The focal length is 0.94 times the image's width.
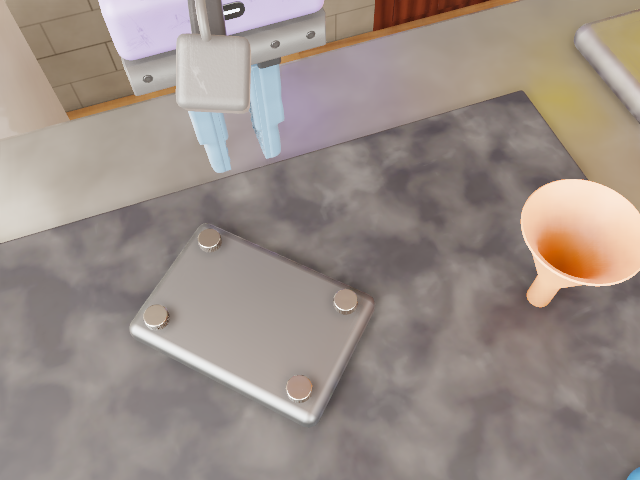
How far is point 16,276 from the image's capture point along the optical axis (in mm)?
488

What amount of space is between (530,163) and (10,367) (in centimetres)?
45.7

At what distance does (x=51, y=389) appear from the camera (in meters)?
0.440

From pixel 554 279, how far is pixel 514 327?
7.3 cm

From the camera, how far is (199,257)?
47.8cm

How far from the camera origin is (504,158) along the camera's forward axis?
54.0 cm

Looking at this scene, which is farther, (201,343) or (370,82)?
(370,82)

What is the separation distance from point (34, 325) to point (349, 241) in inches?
10.05

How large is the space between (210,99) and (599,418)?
366 mm

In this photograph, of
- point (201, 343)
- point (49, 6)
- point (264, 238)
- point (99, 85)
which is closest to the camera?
point (201, 343)

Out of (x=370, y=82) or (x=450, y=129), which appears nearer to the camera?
(x=450, y=129)

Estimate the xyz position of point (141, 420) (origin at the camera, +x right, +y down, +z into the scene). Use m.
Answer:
(-0.126, 0.128, 0.428)

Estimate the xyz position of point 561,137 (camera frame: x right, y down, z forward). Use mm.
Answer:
(225, -95, 562)

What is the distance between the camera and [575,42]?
2.020ft

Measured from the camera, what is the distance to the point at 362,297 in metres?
0.458

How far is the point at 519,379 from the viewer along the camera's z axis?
0.438 metres

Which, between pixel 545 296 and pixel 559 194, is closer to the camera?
pixel 559 194

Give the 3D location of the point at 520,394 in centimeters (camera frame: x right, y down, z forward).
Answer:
(14.4, 11.1, 43.3)

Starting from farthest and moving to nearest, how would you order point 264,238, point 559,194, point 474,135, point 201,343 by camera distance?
1. point 474,135
2. point 264,238
3. point 201,343
4. point 559,194

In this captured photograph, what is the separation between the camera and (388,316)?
0.465 metres

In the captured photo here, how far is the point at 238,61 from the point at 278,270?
287mm

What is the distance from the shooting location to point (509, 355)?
0.448 meters

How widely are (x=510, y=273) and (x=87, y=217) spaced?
36.0cm
